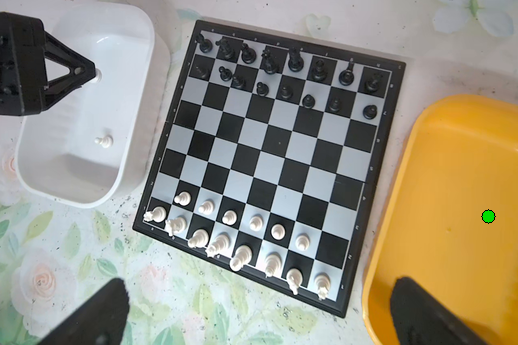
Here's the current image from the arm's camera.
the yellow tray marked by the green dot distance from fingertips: 33 cm
